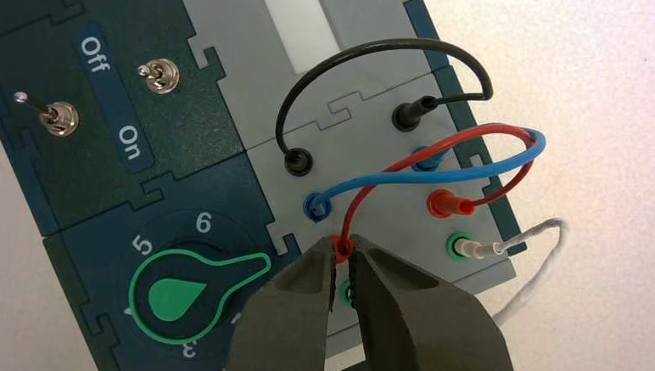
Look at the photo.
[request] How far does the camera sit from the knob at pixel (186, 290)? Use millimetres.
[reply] Approximately 153 millimetres
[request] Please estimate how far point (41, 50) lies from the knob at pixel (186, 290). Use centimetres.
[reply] Approximately 13.8 centimetres
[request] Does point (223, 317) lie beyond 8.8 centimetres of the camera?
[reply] Yes
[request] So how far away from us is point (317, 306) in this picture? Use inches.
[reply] Approximately 3.1 inches
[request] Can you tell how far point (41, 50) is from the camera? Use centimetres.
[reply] Approximately 17.2 centimetres
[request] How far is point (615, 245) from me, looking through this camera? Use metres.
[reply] Approximately 0.270 metres
